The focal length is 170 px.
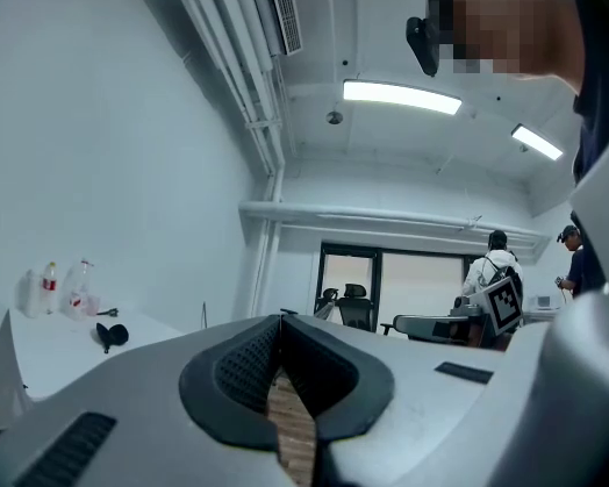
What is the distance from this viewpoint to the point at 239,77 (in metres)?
1.14

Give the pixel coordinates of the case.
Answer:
[112,336]

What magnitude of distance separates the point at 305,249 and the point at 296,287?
1.867ft

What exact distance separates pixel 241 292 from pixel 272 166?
1949 millimetres

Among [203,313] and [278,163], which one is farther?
[278,163]

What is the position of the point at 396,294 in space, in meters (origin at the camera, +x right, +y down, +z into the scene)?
(1.481, 0.823, 2.673)

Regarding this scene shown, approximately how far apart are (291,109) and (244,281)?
259.2cm

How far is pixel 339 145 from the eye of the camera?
2.71 meters

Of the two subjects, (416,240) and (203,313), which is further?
(416,240)

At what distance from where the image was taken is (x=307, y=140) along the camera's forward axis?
265.6 centimetres

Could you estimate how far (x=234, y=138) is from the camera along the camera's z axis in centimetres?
188.8

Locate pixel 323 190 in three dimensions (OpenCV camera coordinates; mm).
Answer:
(301, -808, 2595)

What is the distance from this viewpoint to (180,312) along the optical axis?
4.350 ft

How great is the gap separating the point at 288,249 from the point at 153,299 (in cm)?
183.0

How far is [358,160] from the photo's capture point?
274.6 cm

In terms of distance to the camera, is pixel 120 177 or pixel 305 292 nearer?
pixel 120 177

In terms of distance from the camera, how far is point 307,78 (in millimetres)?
1554

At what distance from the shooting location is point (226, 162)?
5.925 feet
